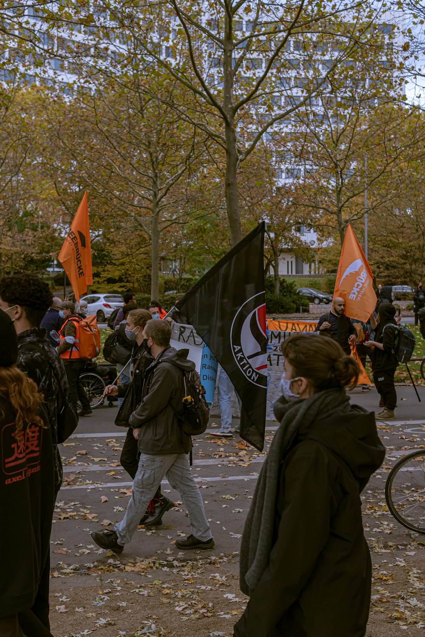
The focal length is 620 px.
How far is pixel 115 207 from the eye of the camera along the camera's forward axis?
894 inches

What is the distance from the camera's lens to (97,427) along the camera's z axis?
32.7 feet

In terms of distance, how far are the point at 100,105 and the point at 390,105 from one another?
10.7 meters

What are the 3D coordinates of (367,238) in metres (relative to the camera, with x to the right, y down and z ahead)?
(9.92, -5.11, 39.44)

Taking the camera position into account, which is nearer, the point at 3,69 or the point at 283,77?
the point at 3,69

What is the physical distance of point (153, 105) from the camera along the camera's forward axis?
19.5 m

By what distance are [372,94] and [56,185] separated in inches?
538

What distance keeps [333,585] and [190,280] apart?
136 feet

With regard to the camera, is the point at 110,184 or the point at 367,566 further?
the point at 110,184

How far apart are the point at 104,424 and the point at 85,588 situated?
5827 millimetres

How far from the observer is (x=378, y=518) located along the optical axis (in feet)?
19.7

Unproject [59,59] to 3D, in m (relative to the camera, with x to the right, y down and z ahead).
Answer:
(-3.74, -6.34, 15.05)

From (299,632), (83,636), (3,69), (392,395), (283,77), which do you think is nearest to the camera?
(299,632)

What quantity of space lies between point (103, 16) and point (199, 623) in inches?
547

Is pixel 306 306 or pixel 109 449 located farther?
pixel 306 306

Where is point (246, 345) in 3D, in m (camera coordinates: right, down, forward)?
(0.29, 0.23, 5.29)

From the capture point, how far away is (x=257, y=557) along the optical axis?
7.53 feet

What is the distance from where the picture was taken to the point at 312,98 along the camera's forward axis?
2067 cm

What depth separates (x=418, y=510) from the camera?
5.59 metres

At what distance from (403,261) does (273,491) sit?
1608 inches

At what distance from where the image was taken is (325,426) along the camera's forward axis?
226 cm

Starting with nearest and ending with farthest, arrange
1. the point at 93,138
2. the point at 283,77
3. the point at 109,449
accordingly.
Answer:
the point at 109,449 → the point at 283,77 → the point at 93,138

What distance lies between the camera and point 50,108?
86.4 ft
